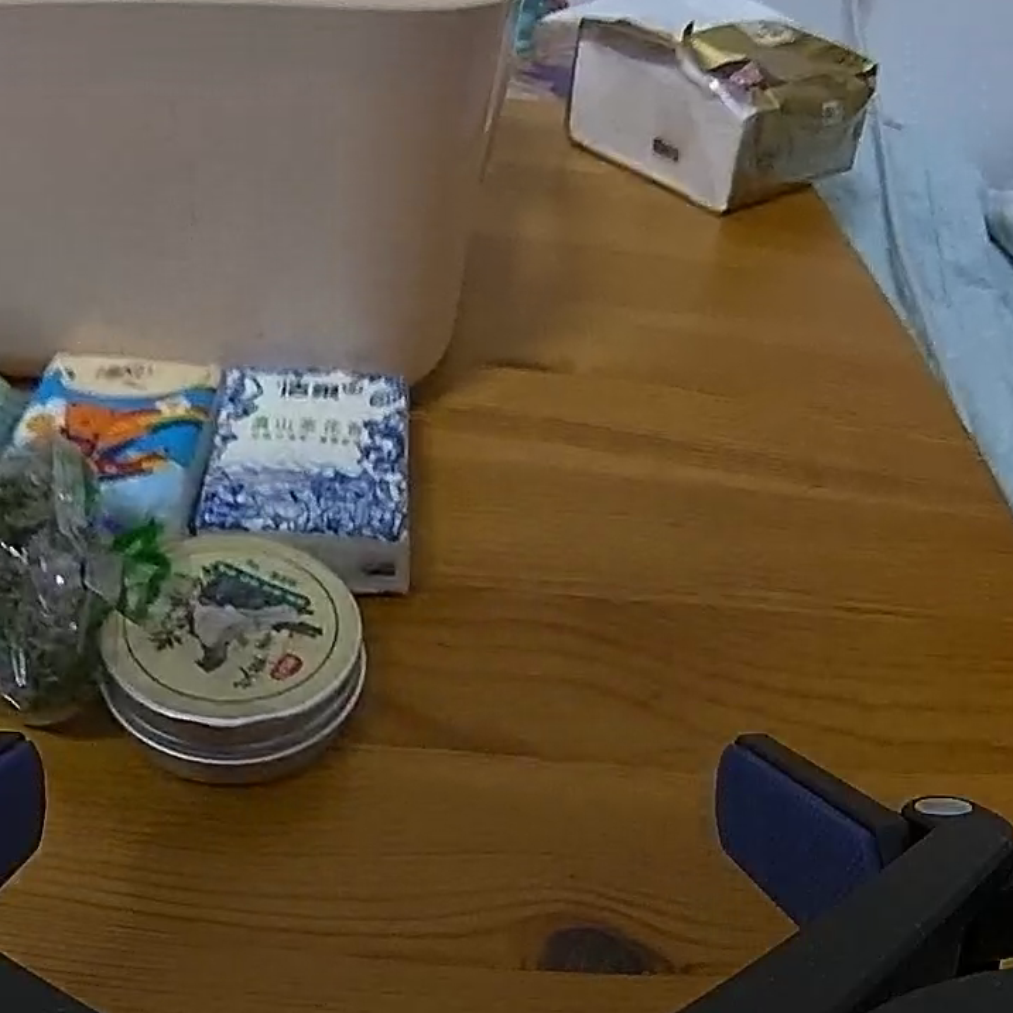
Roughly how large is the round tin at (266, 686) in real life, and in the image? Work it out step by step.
Actual size ~ 4.5 cm
Opposite edges: (162, 592), (330, 744)
Apparent size = sqrt((330 - 162)**2 + (744 - 592)**2) = 227 px
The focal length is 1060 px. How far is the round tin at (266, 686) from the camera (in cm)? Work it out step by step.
Depth = focal length * actual size / apparent size = 1060 * 4.5 / 227 = 21.0 cm
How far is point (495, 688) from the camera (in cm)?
22.5
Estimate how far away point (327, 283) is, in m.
0.262
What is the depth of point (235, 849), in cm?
18.9
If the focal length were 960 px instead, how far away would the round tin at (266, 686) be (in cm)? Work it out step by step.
Depth = focal length * actual size / apparent size = 960 * 4.5 / 227 = 19.0 cm
